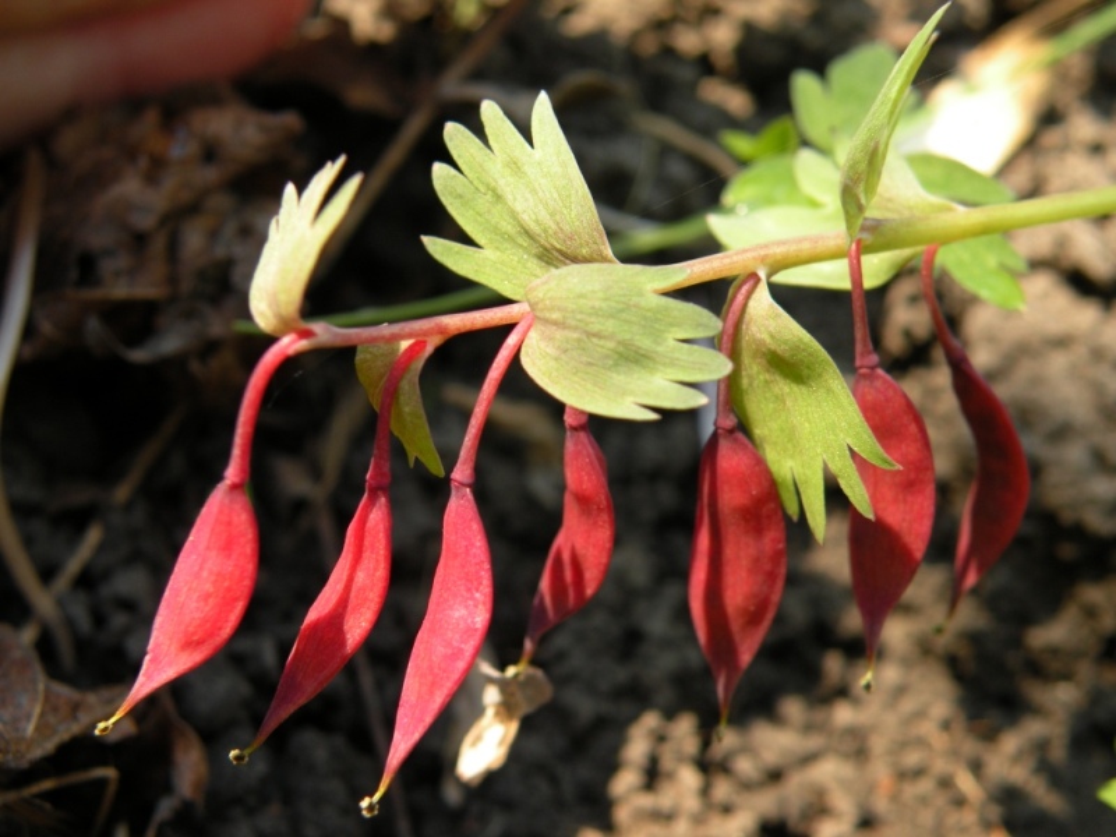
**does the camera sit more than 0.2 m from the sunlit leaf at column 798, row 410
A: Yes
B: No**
B

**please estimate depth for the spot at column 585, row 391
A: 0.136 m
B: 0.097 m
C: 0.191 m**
B

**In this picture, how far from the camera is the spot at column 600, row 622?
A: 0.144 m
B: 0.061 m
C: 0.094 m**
A

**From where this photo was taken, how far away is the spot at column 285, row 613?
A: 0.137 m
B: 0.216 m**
A

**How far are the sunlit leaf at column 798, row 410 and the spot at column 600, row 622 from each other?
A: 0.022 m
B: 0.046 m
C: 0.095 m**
B

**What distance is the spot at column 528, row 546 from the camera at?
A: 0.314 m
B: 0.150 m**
B

